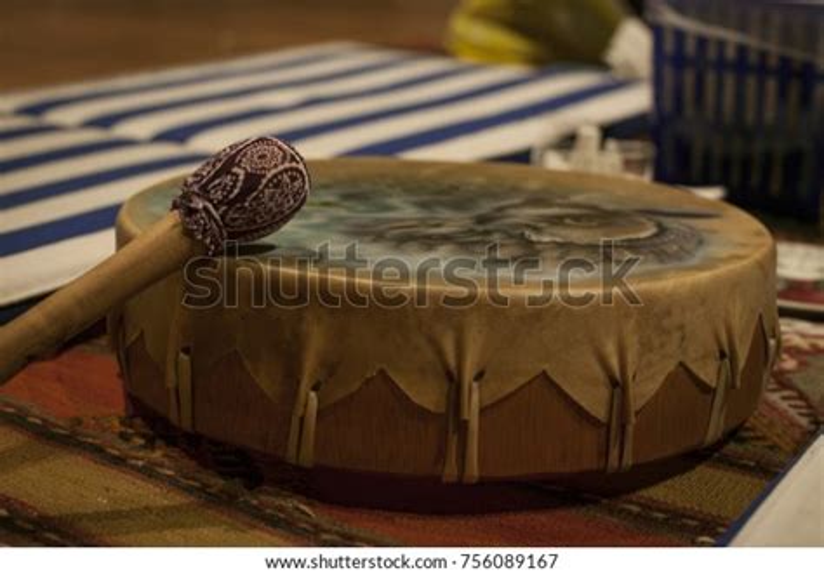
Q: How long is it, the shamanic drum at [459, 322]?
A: 40cm
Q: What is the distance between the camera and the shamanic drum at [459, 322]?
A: 118cm
